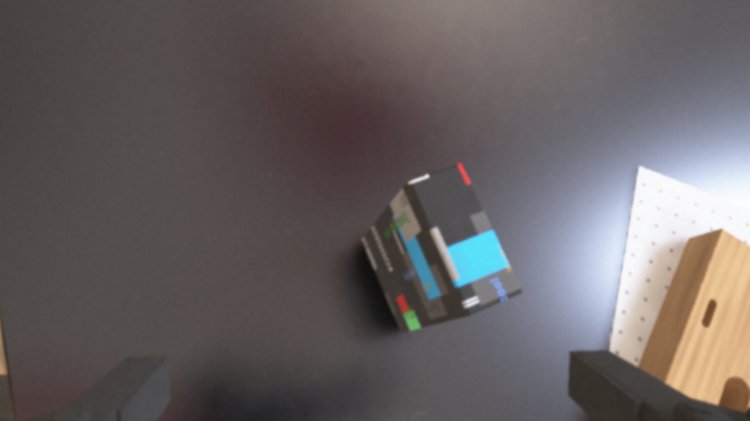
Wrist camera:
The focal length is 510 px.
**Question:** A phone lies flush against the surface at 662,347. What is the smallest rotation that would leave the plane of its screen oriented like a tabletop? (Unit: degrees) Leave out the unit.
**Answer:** 90

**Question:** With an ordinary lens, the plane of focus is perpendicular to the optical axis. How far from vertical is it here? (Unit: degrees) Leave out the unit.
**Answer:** 69

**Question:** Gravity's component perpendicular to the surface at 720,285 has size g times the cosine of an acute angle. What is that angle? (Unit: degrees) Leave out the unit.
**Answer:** 0

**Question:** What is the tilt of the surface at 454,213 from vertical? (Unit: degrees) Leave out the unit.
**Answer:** 90

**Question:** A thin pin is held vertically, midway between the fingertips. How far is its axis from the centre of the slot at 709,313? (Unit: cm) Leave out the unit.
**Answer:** 19.4

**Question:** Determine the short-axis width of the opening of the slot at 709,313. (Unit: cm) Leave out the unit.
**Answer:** 0.5

